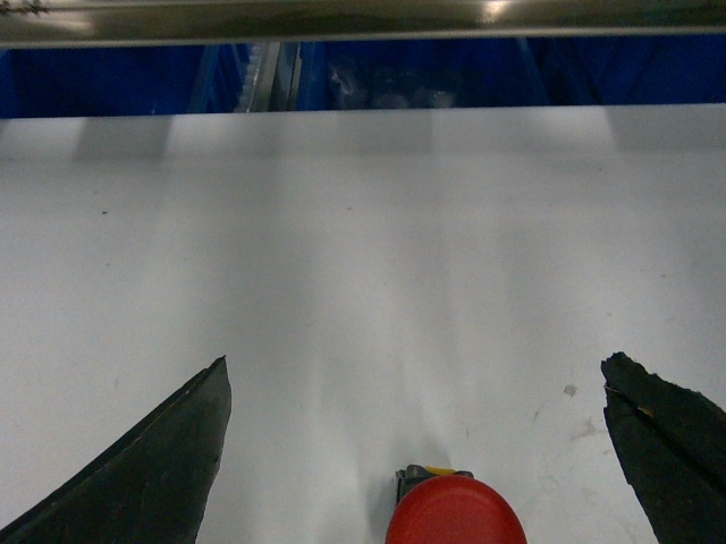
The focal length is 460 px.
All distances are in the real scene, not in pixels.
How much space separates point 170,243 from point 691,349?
0.26m

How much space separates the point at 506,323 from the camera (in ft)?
0.71

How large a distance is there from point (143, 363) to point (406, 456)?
0.414 ft

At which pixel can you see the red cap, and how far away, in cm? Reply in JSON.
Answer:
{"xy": [456, 513], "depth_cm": 11.8}

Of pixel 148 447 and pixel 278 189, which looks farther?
pixel 278 189

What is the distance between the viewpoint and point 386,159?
0.26m

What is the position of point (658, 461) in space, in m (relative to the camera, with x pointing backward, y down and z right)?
(-0.083, 0.032, 0.051)

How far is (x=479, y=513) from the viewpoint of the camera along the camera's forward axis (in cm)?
11.8

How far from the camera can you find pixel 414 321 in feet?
0.71

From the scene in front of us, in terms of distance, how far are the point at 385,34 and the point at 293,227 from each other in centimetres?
10.1

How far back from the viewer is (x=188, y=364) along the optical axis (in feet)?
0.69

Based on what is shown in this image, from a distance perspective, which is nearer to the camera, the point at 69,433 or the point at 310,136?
the point at 69,433

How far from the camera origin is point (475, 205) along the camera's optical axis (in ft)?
0.80

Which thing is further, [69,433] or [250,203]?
[250,203]

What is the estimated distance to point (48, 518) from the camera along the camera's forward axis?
0.06 meters

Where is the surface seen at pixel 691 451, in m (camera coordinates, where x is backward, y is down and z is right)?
(-0.076, 0.028, 0.052)

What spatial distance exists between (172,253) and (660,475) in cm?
22.3

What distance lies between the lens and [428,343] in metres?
0.21
